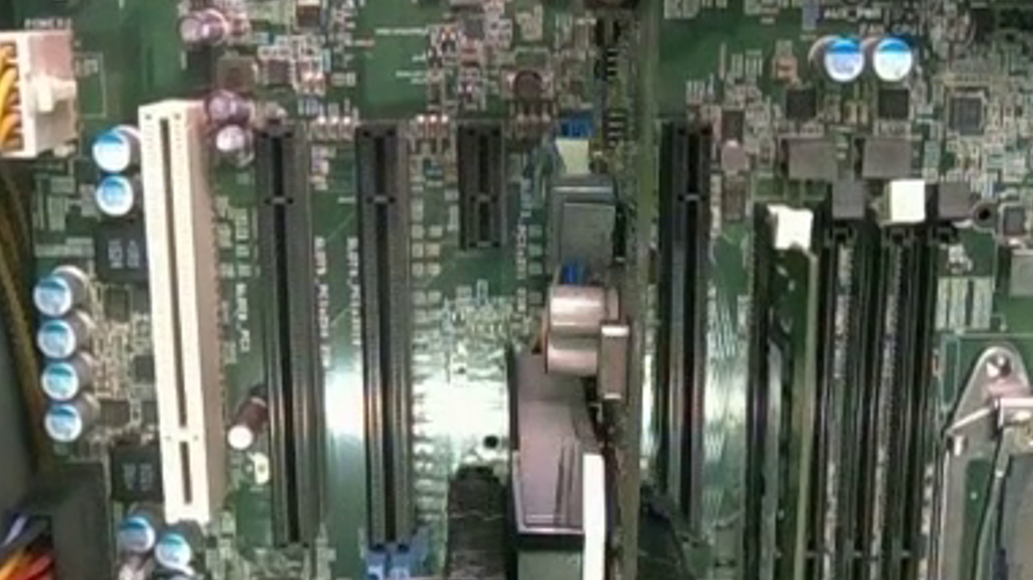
> Report the longest visible dimension of the white connector located at 199,313. Roughly is fine. Reply in plain English.
At its longest, the white connector located at 199,313 measures roughly 3 inches.
> Where in the image do you see the green motherboard, and how far from the camera (in inches)?
784,39, 8 inches
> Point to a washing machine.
I can't see the washing machine here.
